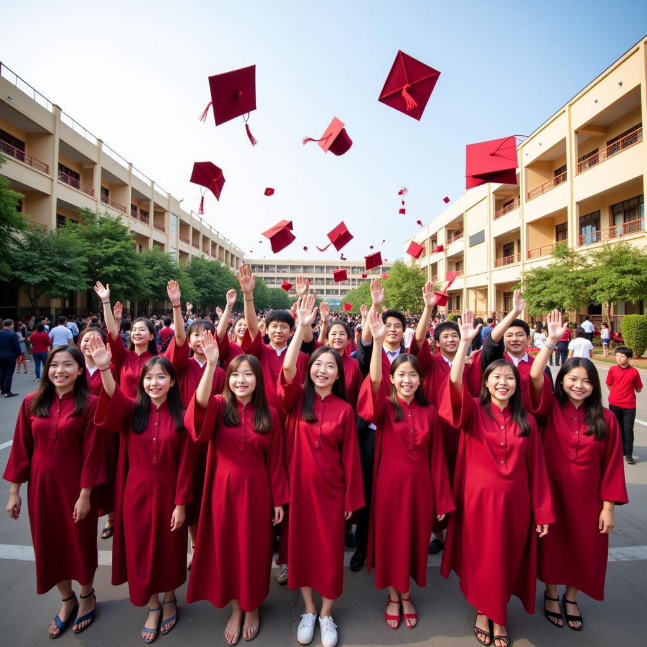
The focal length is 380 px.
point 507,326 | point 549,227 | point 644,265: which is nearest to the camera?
point 507,326

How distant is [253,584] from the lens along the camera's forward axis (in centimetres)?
228

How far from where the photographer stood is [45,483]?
7.65ft

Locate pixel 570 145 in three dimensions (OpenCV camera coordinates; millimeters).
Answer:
(12074, -8734, 18422)

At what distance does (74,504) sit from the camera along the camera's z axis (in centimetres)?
238

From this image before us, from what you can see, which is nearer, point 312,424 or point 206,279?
point 312,424

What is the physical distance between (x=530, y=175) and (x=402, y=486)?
25.0 m

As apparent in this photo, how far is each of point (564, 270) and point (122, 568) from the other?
718 inches

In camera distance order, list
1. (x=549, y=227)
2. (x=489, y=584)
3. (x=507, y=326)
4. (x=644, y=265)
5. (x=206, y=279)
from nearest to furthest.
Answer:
(x=489, y=584) → (x=507, y=326) → (x=644, y=265) → (x=549, y=227) → (x=206, y=279)

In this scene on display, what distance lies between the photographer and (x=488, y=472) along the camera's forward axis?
234 cm

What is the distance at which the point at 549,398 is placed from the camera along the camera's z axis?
8.43 feet

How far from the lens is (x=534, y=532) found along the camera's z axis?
93.1 inches

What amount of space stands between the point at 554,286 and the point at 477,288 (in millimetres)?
13412

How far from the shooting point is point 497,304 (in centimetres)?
2675

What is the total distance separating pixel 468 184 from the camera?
13.3ft

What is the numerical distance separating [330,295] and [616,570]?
7732cm

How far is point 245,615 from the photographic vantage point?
2389 mm

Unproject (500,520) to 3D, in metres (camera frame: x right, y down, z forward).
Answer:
(1.05, 1.18, 2.25)

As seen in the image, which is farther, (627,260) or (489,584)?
(627,260)

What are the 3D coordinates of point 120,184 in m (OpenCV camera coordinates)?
(-14.54, -9.97, 26.95)

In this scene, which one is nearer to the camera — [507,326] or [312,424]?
[312,424]

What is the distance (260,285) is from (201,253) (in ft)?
29.5

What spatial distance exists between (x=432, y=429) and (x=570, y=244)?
20287 millimetres
